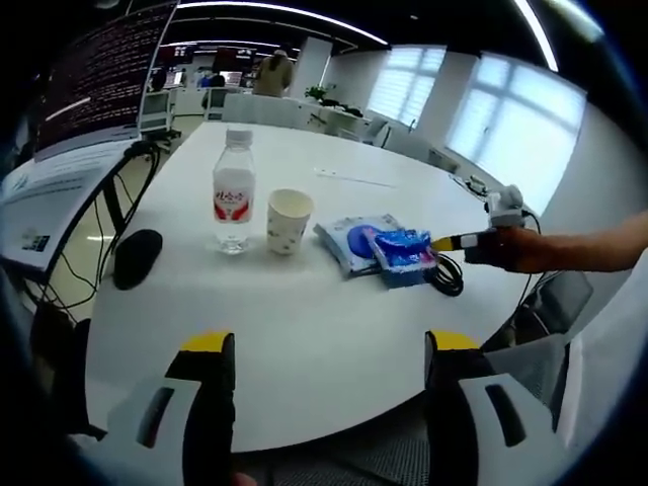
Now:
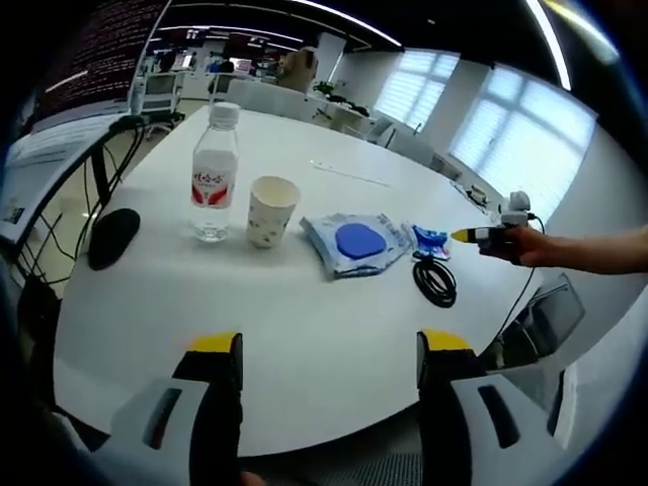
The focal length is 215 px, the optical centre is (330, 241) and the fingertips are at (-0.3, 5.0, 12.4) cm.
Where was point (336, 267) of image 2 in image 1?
[351, 267]
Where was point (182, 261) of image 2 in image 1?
[207, 275]
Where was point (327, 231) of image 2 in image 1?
[339, 235]
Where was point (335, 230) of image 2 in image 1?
[346, 233]
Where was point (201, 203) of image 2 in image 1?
[224, 219]
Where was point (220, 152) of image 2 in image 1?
[237, 170]
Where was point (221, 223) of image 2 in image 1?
[242, 235]
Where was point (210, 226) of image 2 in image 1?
[231, 239]
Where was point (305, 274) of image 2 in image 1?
[323, 277]
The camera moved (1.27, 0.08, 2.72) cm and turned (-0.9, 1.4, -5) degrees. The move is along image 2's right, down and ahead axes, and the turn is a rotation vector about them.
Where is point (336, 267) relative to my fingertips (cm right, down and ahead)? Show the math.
In image 1: (351, 267)
Lens distortion: small
With the camera's turn undone = (351, 267) rotated by (0.9, -1.4, 5) degrees = (343, 265)
Shift in x = 343 - 336 = 7 px, too small to triangulate
Depth by eye ≈ 29.3 cm
Right of the camera = (x - centre x) * depth / focal length = (336 - 330) * 29.3 / 215 = 0.8 cm
Down from the camera = (y - centre y) * depth / focal length = (267 - 241) * 29.3 / 215 = 3.5 cm
From the fingertips = (right, down, depth) - fingertips = (0.8, 3.5, 29.3) - (-0.3, 5.0, 12.4) = (1.1, -1.5, 16.9) cm
Is that point where the fingertips would close? no
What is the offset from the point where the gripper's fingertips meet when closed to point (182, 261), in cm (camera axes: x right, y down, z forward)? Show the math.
In image 1: (207, 275)
Lens distortion: too large to triangulate
Depth by eye ≈ 21.5 cm
Right of the camera ≈ -17.9 cm
Down from the camera ≈ 2.4 cm
From the fingertips = (right, down, depth) - fingertips = (-17.9, 2.4, 21.5) - (-0.3, 5.0, 12.4) = (-17.6, -2.6, 9.1) cm
Is that point where the fingertips would close? no
